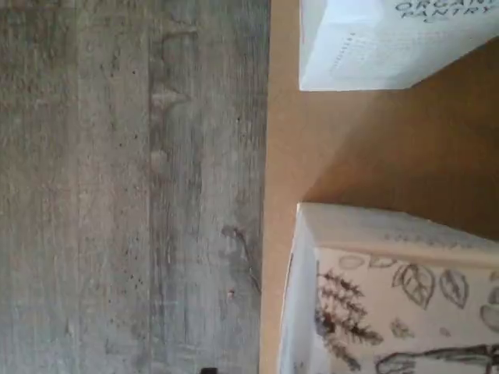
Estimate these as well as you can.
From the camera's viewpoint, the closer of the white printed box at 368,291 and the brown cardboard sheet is the white printed box.
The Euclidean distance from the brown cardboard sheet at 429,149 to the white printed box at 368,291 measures 20.2 cm.
